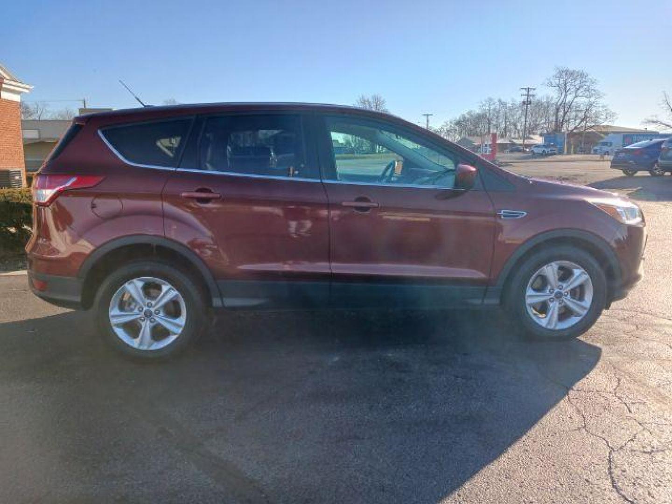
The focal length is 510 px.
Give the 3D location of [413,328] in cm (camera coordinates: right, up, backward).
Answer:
(71, -70, -471)

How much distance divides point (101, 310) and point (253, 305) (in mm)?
1142

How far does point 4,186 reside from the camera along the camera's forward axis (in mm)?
17844

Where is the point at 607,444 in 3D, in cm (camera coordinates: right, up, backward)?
(154, -109, -292)

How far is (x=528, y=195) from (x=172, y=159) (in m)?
2.80

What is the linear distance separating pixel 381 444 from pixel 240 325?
2.29 m

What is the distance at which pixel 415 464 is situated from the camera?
9.02ft

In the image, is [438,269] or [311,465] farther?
[438,269]

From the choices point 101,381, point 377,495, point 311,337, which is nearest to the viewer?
point 377,495

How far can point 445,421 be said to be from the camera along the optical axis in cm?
316

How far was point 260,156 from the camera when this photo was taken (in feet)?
13.0

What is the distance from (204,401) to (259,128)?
207 centimetres

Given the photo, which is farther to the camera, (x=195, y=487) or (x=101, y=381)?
(x=101, y=381)

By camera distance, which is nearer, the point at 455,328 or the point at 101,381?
the point at 101,381

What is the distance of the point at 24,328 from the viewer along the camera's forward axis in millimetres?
4766

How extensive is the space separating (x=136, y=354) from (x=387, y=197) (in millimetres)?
2274

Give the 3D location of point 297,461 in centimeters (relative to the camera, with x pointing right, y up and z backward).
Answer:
(-21, -113, -278)

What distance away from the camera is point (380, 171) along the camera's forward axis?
410cm

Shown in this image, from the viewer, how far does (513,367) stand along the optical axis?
12.9 feet

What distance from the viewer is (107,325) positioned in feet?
12.9

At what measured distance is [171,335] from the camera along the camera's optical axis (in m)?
3.98

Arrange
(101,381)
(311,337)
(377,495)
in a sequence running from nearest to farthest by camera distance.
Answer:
(377,495) → (101,381) → (311,337)

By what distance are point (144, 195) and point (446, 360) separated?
2622 millimetres
